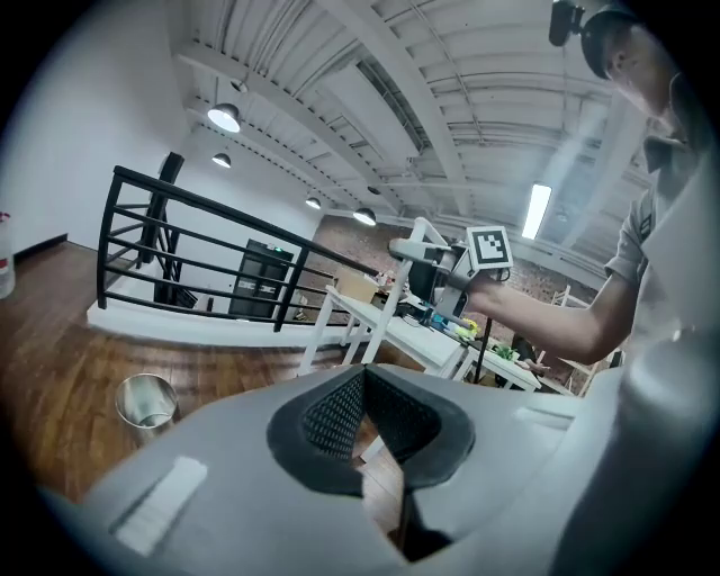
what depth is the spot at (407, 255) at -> The spot at (407, 255) sits about 26.2 cm away.
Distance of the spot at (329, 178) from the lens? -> Maybe 457.9 cm.
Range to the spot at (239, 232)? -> Maybe 487.6 cm.
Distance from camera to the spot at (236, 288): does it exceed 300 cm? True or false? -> true
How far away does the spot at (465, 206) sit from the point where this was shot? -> Its depth is about 261.5 cm.
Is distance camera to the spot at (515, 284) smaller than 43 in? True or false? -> false
